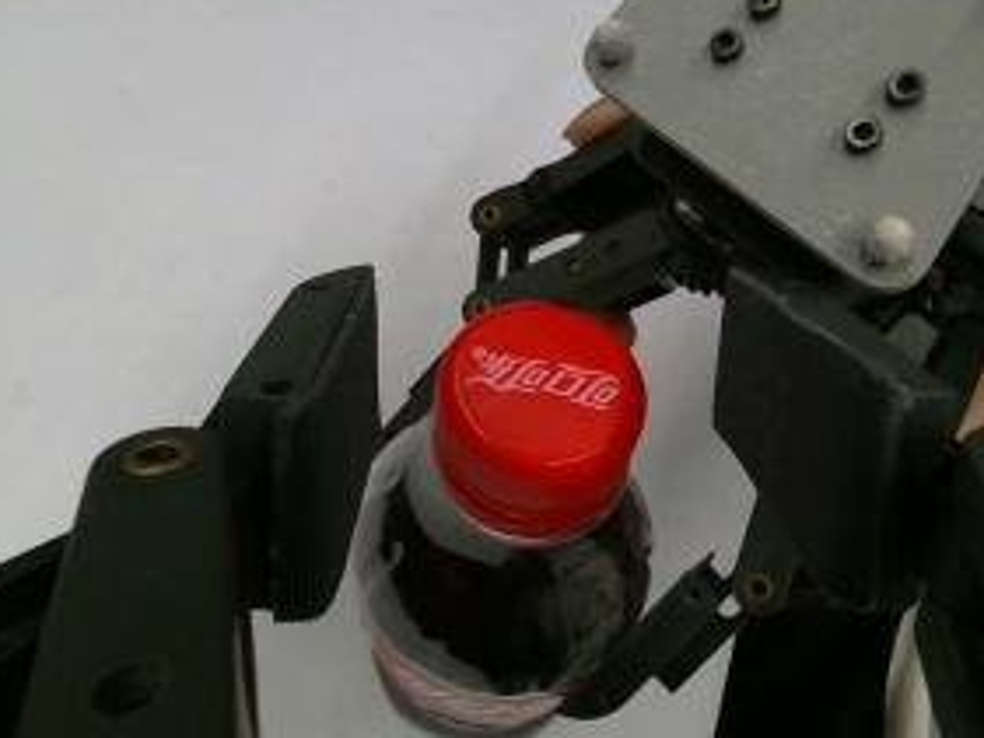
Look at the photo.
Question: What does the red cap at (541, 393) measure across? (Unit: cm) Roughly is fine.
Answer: 3

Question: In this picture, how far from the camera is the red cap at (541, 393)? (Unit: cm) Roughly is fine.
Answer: 11

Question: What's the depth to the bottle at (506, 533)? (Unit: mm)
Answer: 121

